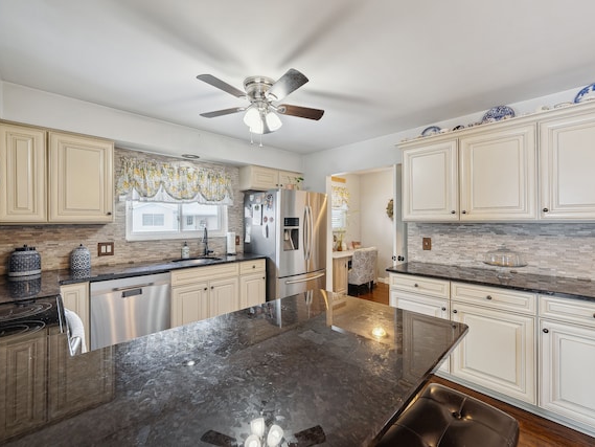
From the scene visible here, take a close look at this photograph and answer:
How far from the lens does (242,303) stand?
3.24 meters

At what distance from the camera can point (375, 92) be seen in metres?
2.25

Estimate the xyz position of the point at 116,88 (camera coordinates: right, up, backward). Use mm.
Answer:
(-1413, 1055, -2188)

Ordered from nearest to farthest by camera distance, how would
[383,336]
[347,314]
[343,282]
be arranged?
1. [383,336]
2. [347,314]
3. [343,282]

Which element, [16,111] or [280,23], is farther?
[16,111]

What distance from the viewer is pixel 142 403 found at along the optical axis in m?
0.65

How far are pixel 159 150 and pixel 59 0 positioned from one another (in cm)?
177

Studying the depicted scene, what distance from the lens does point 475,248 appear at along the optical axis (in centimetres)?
268

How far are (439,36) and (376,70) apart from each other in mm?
434

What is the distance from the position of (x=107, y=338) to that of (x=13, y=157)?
5.22ft

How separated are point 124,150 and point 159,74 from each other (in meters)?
1.33

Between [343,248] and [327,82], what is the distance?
12.7ft

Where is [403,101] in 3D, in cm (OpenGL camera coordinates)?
(91, 106, -241)

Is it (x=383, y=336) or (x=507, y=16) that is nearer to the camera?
(x=383, y=336)

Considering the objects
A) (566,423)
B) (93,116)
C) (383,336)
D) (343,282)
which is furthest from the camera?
(343,282)

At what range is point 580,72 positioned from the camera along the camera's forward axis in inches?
76.8

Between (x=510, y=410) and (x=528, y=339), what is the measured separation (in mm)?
541

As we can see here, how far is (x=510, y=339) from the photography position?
6.56ft

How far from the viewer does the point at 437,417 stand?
3.39 feet

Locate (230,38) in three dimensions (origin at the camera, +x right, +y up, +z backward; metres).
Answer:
(-0.38, 1.06, -1.60)

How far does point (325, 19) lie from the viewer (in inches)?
57.3

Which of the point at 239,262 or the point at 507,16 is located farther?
the point at 239,262

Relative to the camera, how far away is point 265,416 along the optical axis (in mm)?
613
